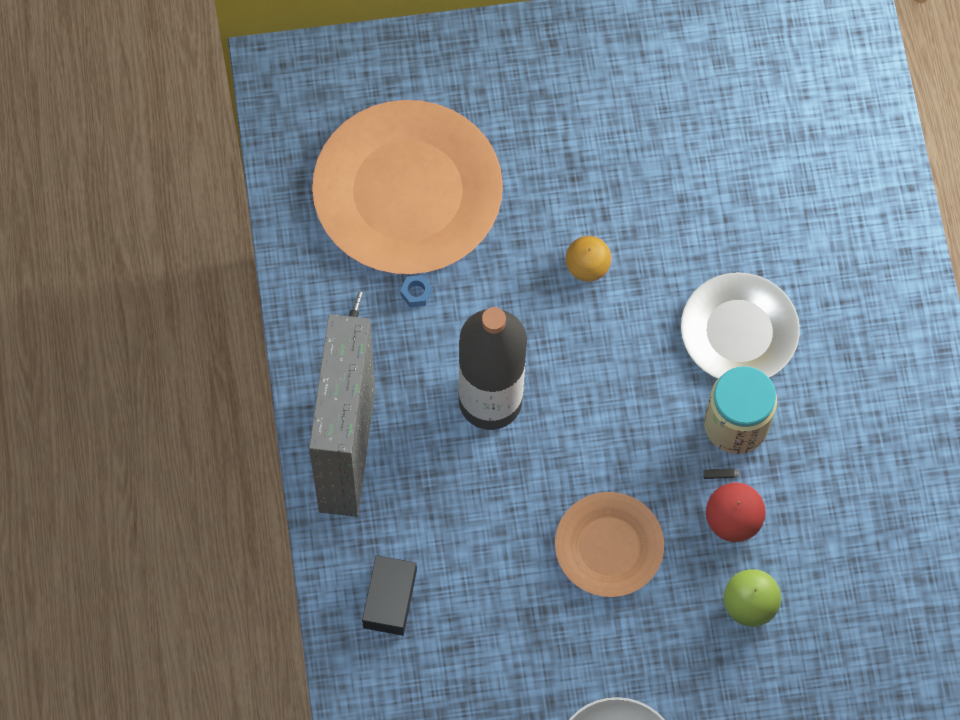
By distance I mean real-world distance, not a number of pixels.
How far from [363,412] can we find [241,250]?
4.126 feet

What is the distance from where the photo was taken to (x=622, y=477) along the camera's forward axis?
3.74 metres

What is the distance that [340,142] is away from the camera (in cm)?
389.4

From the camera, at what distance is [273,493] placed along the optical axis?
4643 millimetres

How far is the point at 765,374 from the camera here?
12.030 ft

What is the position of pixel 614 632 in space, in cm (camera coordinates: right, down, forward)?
(18.0, 36.4, 366.4)

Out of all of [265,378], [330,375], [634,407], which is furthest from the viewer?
[265,378]

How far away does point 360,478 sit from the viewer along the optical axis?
3.68 meters

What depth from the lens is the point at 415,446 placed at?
3.75 metres

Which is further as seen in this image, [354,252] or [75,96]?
[75,96]

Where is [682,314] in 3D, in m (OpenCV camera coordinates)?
(0.281, -0.063, 3.807)

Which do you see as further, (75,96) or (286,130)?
(75,96)

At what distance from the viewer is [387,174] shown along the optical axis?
388.9cm

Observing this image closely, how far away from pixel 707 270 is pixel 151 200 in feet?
4.39

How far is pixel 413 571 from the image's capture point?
143.53 inches

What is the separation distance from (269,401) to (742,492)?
1264mm

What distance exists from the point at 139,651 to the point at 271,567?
0.26 metres
